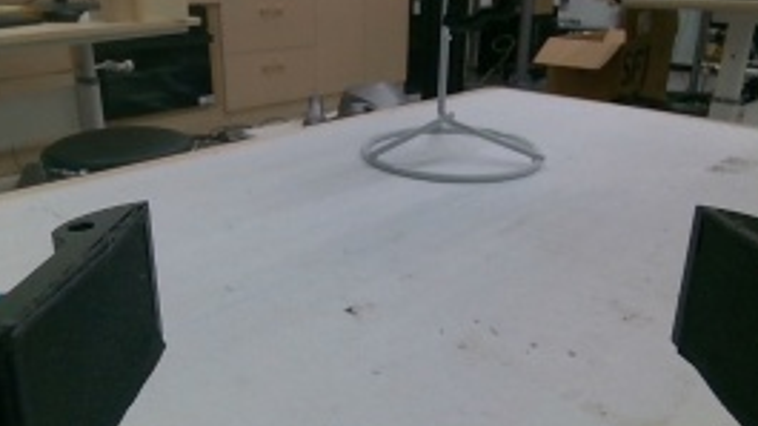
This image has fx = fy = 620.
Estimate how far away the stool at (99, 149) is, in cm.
127.0
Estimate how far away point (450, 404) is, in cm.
20.2
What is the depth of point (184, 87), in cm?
288.7
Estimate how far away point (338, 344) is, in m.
0.235
